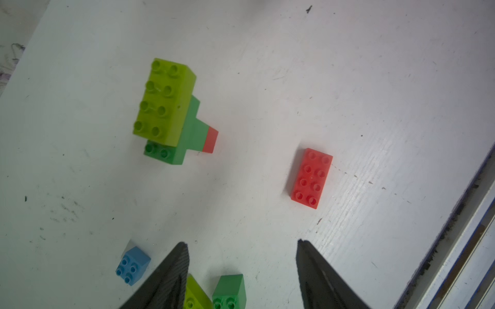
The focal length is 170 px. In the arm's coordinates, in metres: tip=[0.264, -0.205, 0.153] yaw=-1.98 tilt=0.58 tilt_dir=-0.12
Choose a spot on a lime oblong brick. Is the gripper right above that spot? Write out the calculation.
Lime oblong brick: pixel (164, 105)
Spot straight below the gripper: (264, 201)
Offset right in the image ≈ -0.070 m
Offset up in the image ≈ 0.089 m
Image right, in the arm's axes = (cos(yaw), sin(yaw)) = (cos(-1.98), sin(-1.98)) = (-0.398, -0.917)
Image up, in the arm's axes = (-sin(yaw), cos(yaw)) = (0.917, -0.398)
Move = offset right × image right + offset up × image up = -0.070 × (-0.398, -0.917) + 0.089 × (0.917, -0.398) = (0.109, 0.029) m
Goal = tip + move = (0.264, -0.205) + (0.109, 0.029) = (0.373, -0.176) m
Distance to move = √(0.109² + 0.029²) = 0.113 m
Lined up (within 0.02 m)? 0.113 ≥ 0.02, so no
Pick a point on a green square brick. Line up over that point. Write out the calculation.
Green square brick: pixel (229, 294)
Spot straight below the gripper: (264, 201)
Offset right in the image ≈ -0.039 m
Offset up in the image ≈ -0.095 m
Image right, in the arm's axes = (cos(yaw), sin(yaw)) = (cos(-1.98), sin(-1.98)) = (-0.398, -0.917)
Image up, in the arm's axes = (-sin(yaw), cos(yaw)) = (0.917, -0.398)
Move = offset right × image right + offset up × image up = -0.039 × (-0.398, -0.917) + (-0.095) × (0.917, -0.398) = (-0.072, 0.074) m
Goal = tip + move = (0.264, -0.205) + (-0.072, 0.074) = (0.192, -0.131) m
Distance to move = √((-0.072)² + 0.074²) = 0.103 m
Lined up before moving (within 0.02 m)? 0.103 ≥ 0.02, so no
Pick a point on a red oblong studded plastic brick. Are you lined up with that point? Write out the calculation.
Red oblong studded plastic brick: pixel (317, 161)
Spot straight below the gripper: (264, 201)
Offset right in the image ≈ 0.066 m
Offset up in the image ≈ 0.049 m
Image right, in the arm's axes = (cos(yaw), sin(yaw)) = (cos(-1.98), sin(-1.98)) = (-0.398, -0.917)
Image up, in the arm's axes = (-sin(yaw), cos(yaw)) = (0.917, -0.398)
Move = offset right × image right + offset up × image up = 0.066 × (-0.398, -0.917) + 0.049 × (0.917, -0.398) = (0.019, -0.080) m
Goal = tip + move = (0.264, -0.205) + (0.019, -0.080) = (0.283, -0.285) m
Distance to move = √(0.019² + (-0.080)²) = 0.082 m
Lined up (within 0.02 m)? 0.082 ≥ 0.02, so no
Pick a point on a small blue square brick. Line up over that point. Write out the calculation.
Small blue square brick: pixel (134, 262)
Spot straight below the gripper: (264, 201)
Offset right in the image ≈ -0.180 m
Offset up in the image ≈ -0.080 m
Image right, in the arm's axes = (cos(yaw), sin(yaw)) = (cos(-1.98), sin(-1.98)) = (-0.398, -0.917)
Image up, in the arm's axes = (-sin(yaw), cos(yaw)) = (0.917, -0.398)
Move = offset right × image right + offset up × image up = -0.180 × (-0.398, -0.917) + (-0.080) × (0.917, -0.398) = (-0.002, 0.197) m
Goal = tip + move = (0.264, -0.205) + (-0.002, 0.197) = (0.262, -0.008) m
Distance to move = √((-0.002)² + 0.197²) = 0.197 m
Lined up before moving (within 0.02 m)? 0.197 ≥ 0.02, so no
